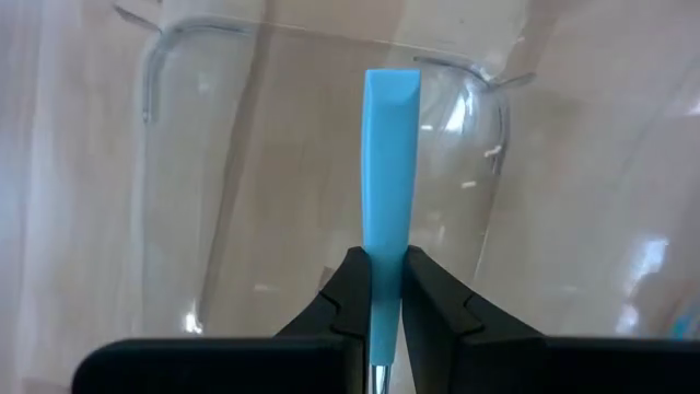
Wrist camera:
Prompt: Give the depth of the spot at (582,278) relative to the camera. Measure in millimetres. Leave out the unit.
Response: 154

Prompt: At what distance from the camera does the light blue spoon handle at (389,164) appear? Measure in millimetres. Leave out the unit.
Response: 96

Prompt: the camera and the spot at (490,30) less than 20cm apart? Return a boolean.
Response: True

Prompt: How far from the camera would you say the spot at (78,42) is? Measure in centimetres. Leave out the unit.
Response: 14

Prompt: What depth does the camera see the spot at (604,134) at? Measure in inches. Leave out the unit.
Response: 5

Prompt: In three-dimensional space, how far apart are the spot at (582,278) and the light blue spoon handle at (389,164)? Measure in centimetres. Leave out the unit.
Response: 12

